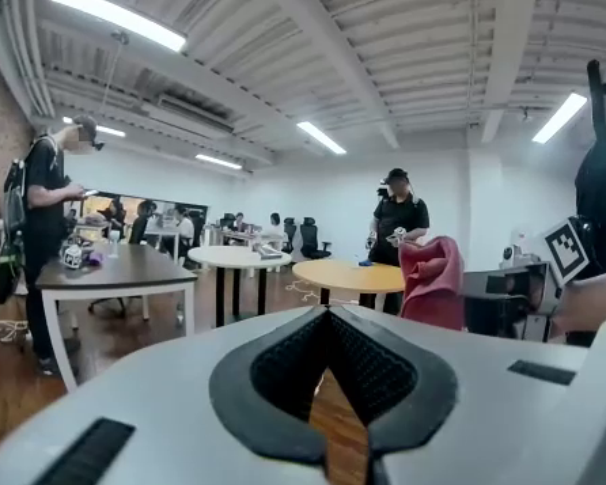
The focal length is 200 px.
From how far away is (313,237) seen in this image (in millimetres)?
4570

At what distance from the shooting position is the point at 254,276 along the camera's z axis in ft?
13.545

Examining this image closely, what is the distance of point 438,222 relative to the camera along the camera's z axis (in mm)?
3196

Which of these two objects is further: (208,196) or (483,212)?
(208,196)

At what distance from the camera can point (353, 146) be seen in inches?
158.70

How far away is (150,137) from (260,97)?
321.0 cm

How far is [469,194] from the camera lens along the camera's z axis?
282.1 centimetres

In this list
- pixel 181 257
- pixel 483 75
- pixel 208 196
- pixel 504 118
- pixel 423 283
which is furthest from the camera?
pixel 208 196

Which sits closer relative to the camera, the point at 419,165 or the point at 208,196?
the point at 419,165

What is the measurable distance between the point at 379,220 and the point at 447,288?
75.18 inches

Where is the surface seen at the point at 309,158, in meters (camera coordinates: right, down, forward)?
(0.127, -2.066, 4.757)

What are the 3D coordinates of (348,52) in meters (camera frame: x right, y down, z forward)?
(0.422, -1.898, 1.490)

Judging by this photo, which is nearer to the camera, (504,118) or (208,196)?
(504,118)

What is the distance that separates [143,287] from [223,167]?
5.161 metres

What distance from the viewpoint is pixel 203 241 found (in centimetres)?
632.3

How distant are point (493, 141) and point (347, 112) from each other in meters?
2.618

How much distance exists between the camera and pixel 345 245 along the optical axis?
4.364 meters

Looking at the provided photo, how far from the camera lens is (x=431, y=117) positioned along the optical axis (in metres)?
2.623

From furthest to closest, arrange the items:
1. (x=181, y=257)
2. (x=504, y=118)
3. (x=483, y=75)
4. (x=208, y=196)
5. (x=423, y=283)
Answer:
(x=208, y=196) → (x=181, y=257) → (x=504, y=118) → (x=483, y=75) → (x=423, y=283)

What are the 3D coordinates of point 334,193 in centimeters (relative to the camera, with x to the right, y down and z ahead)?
(70.3, -108.0, 441.1)

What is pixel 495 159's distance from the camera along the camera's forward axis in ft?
7.676

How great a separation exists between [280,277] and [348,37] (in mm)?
3957

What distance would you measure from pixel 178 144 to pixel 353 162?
14.218ft
